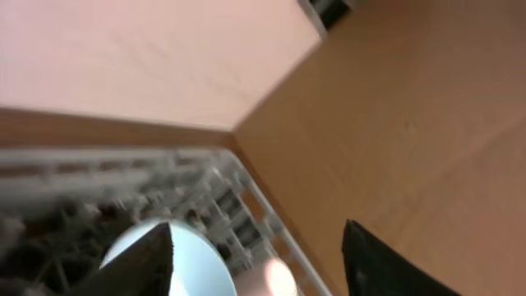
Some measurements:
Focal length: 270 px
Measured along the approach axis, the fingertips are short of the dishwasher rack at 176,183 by 28 cm.
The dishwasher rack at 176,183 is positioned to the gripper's left.
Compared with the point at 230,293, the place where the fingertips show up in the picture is higher.
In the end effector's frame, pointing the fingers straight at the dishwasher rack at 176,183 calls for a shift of 13 cm to the left and 15 cm down.
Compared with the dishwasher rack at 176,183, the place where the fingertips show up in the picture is lower.
